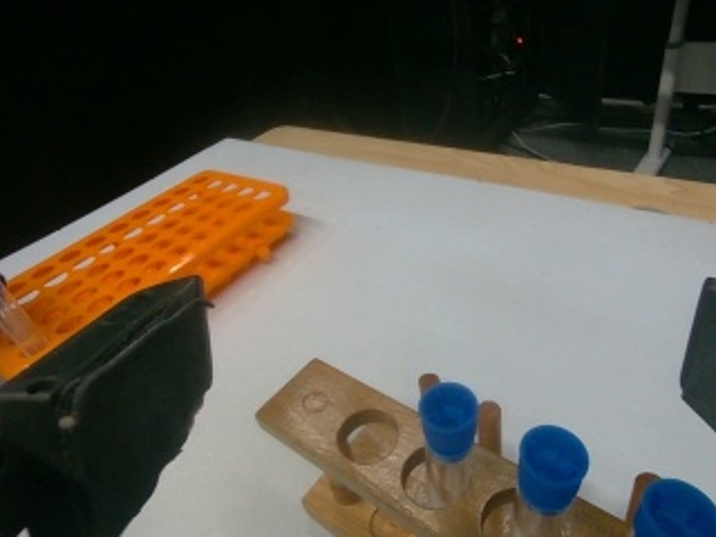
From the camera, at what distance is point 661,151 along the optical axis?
1.544 m

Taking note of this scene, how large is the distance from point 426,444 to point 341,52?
1702 millimetres

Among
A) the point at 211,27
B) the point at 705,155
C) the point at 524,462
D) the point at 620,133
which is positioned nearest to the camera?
the point at 524,462

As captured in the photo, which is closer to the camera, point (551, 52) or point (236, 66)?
point (236, 66)

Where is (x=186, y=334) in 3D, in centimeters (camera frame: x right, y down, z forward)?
(-2.7, 1.0, 7.9)

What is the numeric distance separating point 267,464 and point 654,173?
66.02 inches

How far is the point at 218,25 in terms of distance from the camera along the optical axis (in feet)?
4.493

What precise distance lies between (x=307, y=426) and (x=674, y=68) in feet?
5.539

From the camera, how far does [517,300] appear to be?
335 mm

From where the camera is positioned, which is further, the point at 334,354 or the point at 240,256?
the point at 240,256

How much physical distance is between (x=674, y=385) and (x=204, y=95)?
4.511 feet

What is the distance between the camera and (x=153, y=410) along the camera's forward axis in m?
0.071

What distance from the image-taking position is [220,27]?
1.376 meters

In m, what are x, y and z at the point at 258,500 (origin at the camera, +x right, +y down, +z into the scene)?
(-0.051, 0.122, 0.259)

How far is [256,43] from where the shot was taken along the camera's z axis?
1499mm

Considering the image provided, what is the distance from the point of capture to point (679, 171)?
1.543 metres

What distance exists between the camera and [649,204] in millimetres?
424
